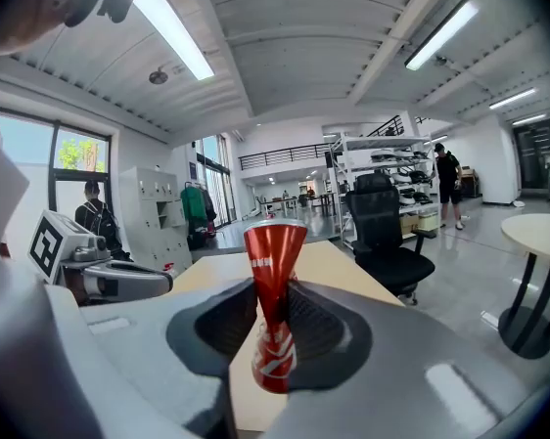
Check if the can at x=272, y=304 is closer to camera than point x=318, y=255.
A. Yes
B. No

A

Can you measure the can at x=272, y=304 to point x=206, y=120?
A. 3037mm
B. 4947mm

A

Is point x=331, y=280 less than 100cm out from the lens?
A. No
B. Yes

B

